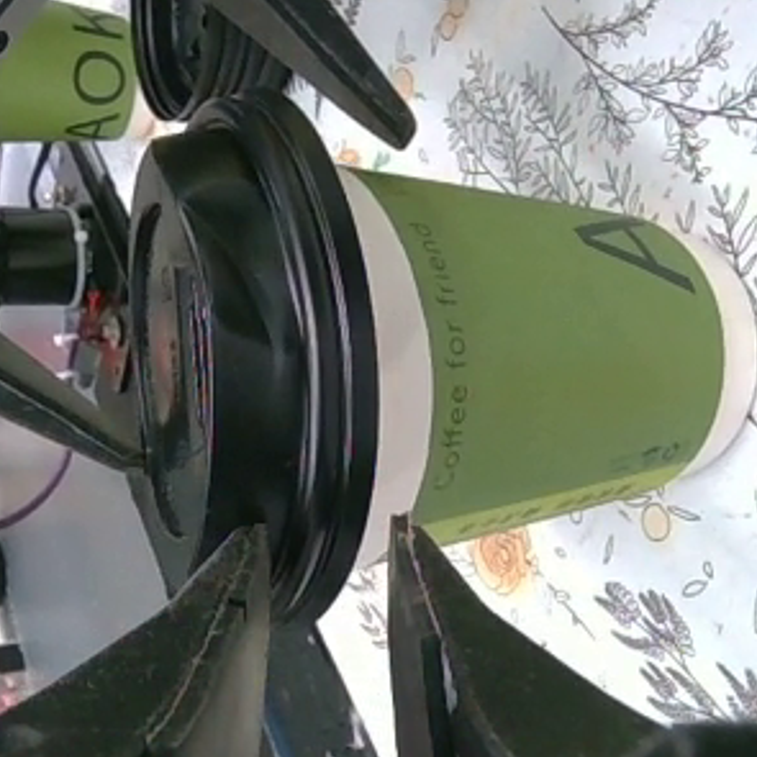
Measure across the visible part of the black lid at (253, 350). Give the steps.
Physical span: about 6.8 cm
Edges: (245, 96), (260, 522)
Span in pixels = sqrt((260 - 245)^2 + (522 - 96)^2) = 426 px
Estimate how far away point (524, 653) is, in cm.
9.6
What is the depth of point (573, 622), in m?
0.28
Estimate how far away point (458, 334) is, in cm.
16.0
